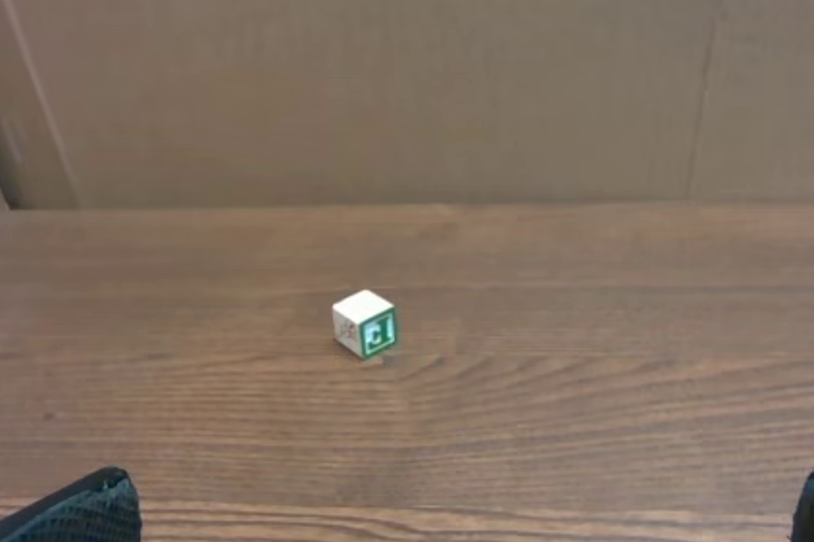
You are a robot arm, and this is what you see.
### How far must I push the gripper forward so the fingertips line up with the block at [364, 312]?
The block at [364, 312]: 27.7 cm.

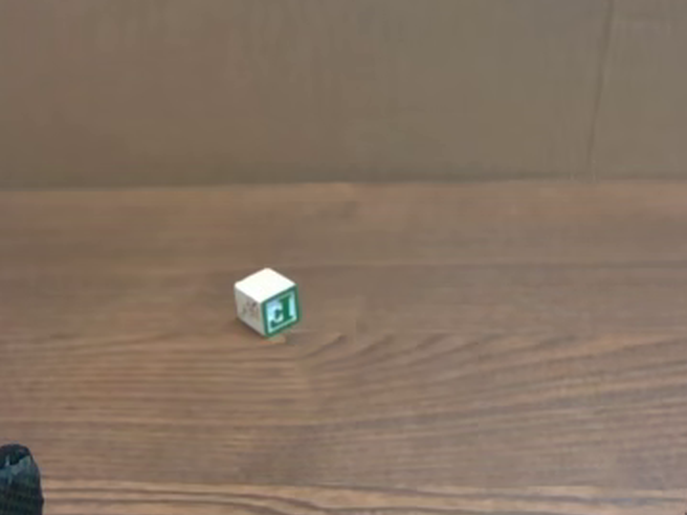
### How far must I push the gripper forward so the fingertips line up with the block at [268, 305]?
The block at [268, 305]: 26.9 cm.

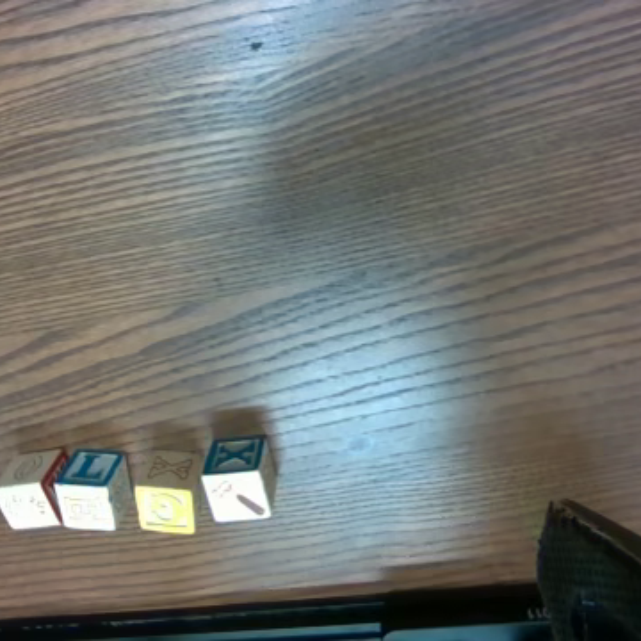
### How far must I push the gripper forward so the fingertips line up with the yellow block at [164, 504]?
The yellow block at [164, 504]: 15.7 cm.

